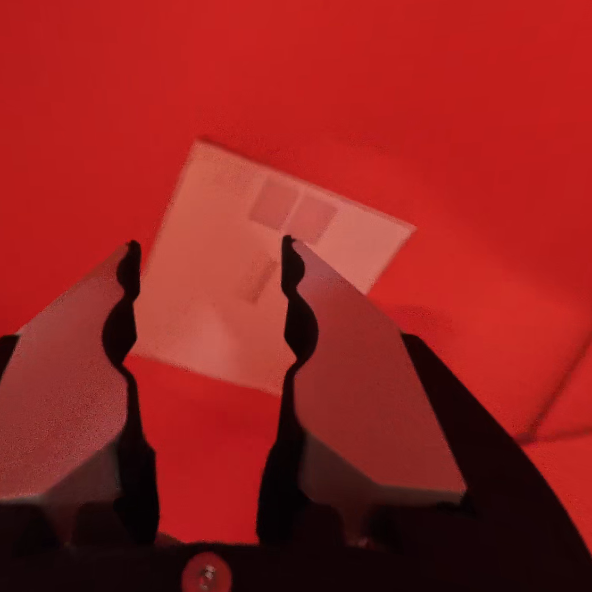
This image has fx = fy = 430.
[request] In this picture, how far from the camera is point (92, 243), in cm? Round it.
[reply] 21 cm, roughly.
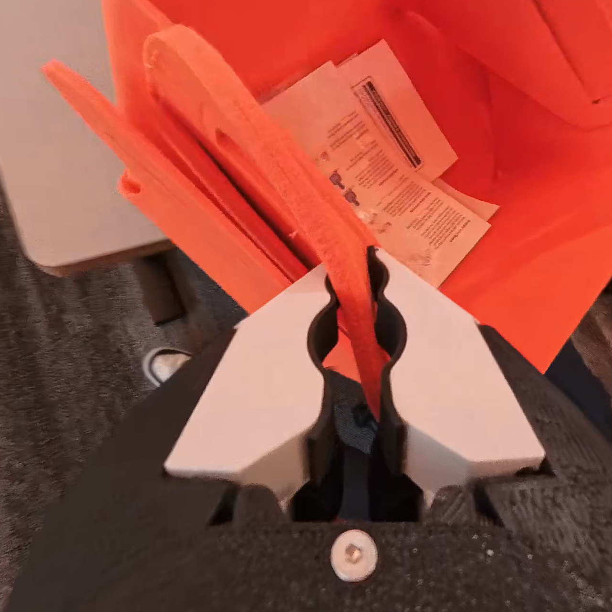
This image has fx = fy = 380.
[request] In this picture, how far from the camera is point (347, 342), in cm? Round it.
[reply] 17 cm, roughly.
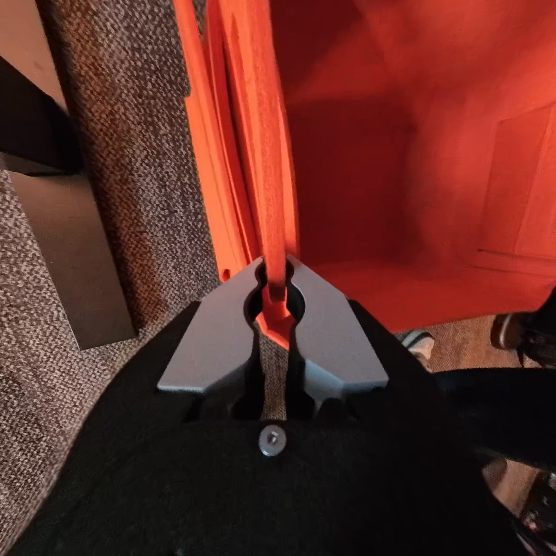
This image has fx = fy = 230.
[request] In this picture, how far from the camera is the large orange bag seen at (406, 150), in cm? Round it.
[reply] 32 cm, roughly.
